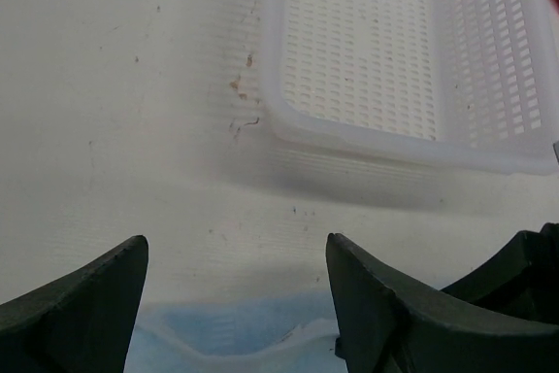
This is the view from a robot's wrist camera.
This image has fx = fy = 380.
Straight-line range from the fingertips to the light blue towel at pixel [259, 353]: 176 millimetres.
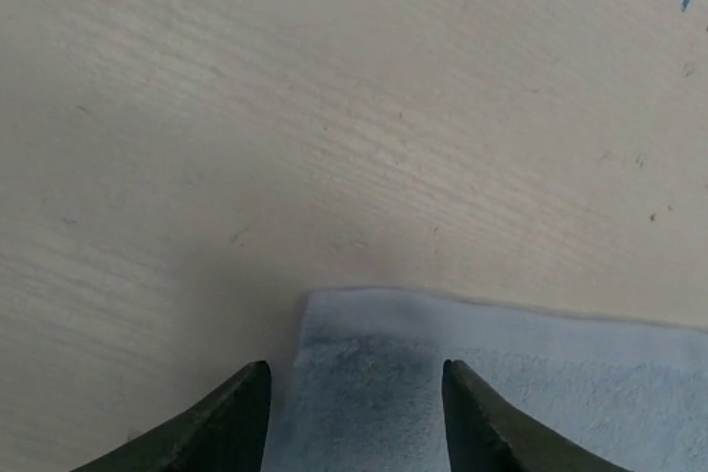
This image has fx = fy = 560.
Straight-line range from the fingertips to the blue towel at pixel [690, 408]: 118 millimetres.
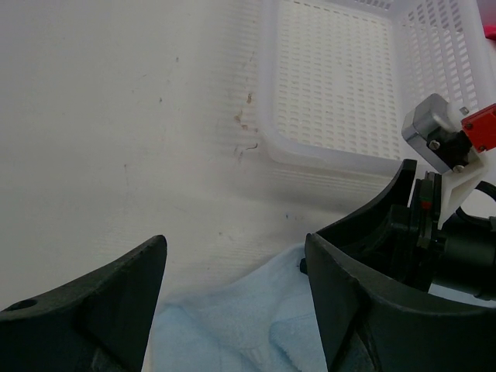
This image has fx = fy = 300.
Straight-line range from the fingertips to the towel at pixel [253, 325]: 175 millimetres.
